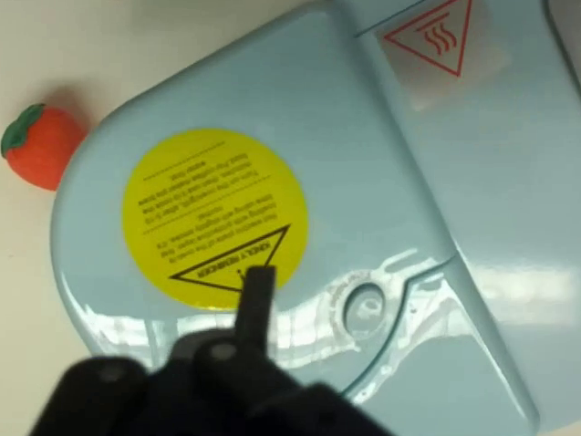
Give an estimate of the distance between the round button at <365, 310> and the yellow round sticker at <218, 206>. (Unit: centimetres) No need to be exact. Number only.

6

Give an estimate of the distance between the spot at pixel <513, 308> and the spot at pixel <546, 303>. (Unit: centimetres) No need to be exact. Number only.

1

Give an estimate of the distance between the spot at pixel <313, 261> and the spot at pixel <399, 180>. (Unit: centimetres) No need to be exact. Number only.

4

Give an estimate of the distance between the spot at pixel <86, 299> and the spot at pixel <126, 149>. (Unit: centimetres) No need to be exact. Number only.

6

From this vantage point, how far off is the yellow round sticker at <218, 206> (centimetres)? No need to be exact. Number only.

23

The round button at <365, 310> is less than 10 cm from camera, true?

no

